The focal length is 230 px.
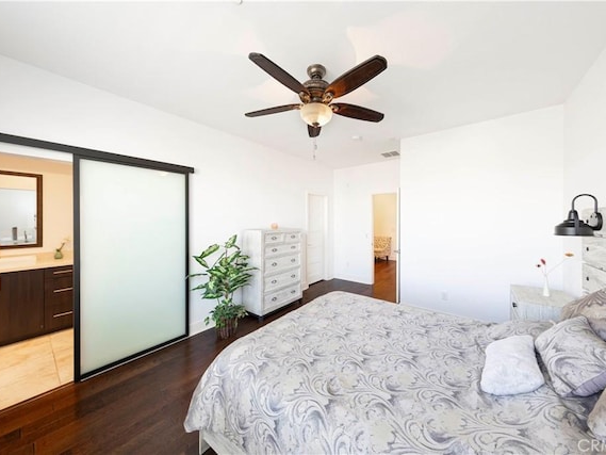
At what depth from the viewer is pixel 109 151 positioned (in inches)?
92.7

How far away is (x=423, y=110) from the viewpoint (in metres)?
2.66

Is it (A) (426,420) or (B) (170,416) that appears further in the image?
(B) (170,416)

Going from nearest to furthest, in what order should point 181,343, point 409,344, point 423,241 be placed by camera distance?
1. point 409,344
2. point 181,343
3. point 423,241

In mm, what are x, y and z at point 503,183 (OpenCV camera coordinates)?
(2554, -555, 2882)

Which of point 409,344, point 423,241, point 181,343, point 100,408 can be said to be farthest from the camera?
point 423,241

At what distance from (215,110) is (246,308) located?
2.73 meters

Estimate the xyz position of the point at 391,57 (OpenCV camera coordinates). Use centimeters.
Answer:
(70, -134, 180)

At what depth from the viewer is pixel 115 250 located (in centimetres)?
242

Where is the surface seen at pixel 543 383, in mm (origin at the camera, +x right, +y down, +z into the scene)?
(1109, 716, 1037)

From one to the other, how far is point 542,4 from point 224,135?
3.28m

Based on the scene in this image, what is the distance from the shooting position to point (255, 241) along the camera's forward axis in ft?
11.4

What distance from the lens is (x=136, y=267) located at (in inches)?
101

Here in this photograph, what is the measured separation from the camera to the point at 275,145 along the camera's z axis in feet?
13.1

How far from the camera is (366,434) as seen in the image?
900mm

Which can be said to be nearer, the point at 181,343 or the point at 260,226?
the point at 181,343

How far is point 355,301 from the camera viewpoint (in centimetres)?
234

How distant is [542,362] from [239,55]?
2.74 m

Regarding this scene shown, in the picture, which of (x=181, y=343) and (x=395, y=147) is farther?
(x=395, y=147)

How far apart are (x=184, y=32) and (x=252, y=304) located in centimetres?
313

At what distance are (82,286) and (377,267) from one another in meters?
6.40

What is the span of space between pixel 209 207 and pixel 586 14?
12.3 feet

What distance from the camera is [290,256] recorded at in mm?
3894
